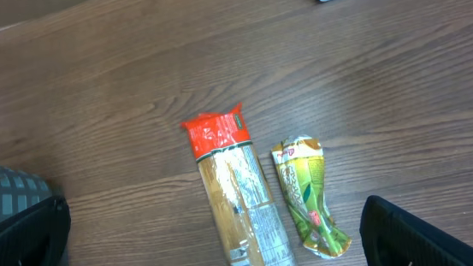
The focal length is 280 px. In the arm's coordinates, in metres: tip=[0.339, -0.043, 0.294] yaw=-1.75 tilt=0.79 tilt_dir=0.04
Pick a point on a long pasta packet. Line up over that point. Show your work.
Long pasta packet: pixel (250, 227)
Where the gripper would land: (255, 204)
Error right in the image ~ -0.007 m
Error up in the image ~ -0.027 m
Image right, in the arm's axes = (cos(yaw), sin(yaw)) = (cos(-1.75), sin(-1.75)) = (-0.178, -0.984)
Image up, in the arm's axes = (-sin(yaw), cos(yaw)) = (0.984, -0.178)
Move = error right * image right + error up * image up = -0.007 * (-0.178, -0.984) + (-0.027) * (0.984, -0.178) = (-0.025, 0.012) m
New position = tip + move = (0.339, -0.043) + (-0.025, 0.012) = (0.314, -0.031) m
Length of the move = sqrt((-0.025)**2 + 0.012**2) = 0.028 m
Lined up already (within 0.02 m)? 0.028 >= 0.02, so no
